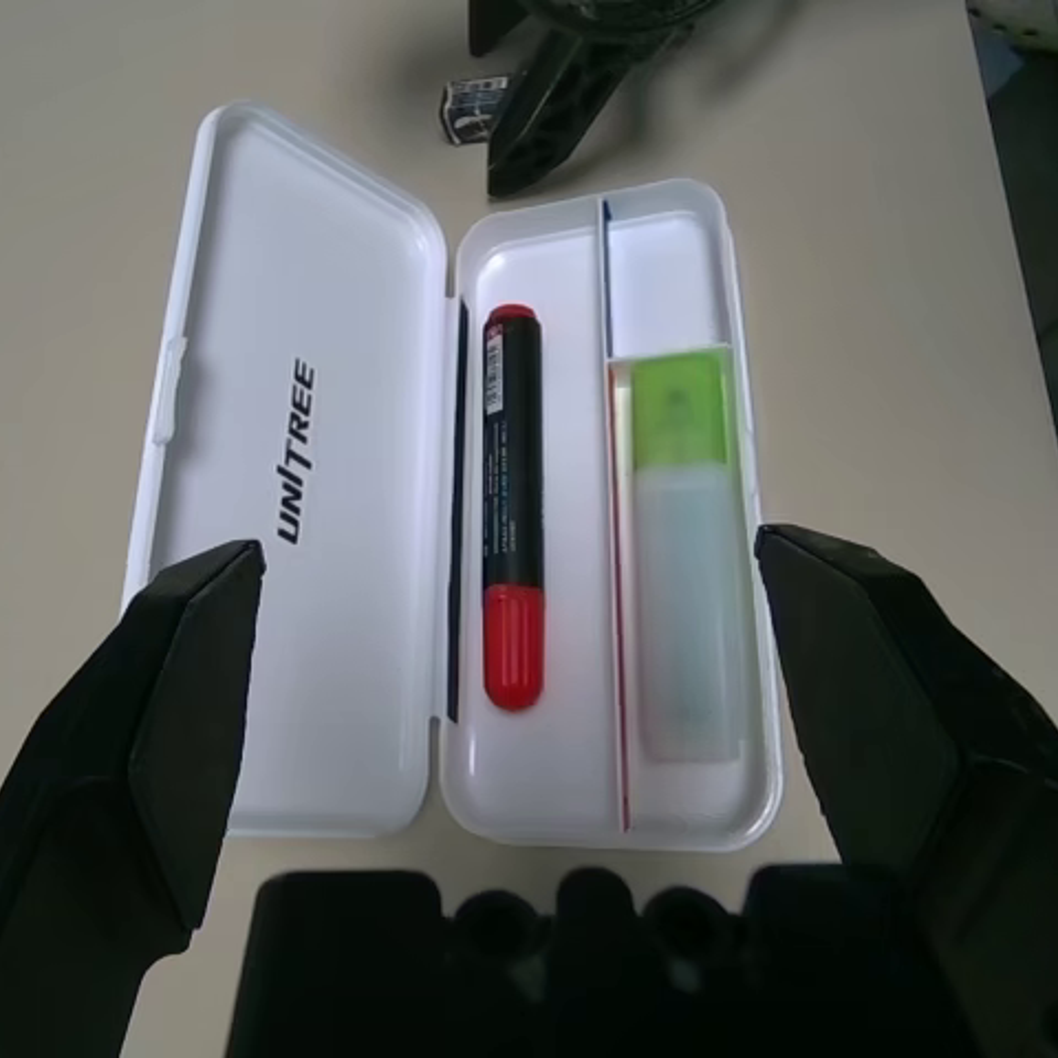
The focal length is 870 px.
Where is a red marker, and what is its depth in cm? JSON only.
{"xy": [512, 331], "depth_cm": 26.8}
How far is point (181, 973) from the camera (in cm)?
24.8
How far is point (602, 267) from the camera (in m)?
0.274
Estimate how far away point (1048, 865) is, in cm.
6.9
